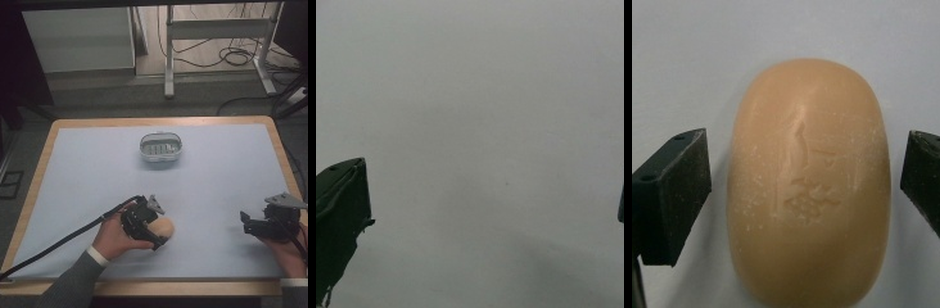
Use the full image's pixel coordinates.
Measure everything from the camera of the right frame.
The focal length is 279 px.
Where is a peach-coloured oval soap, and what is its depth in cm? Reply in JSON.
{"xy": [808, 184], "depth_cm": 8.1}
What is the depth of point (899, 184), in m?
0.121
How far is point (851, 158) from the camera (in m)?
0.085
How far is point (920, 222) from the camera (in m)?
0.121
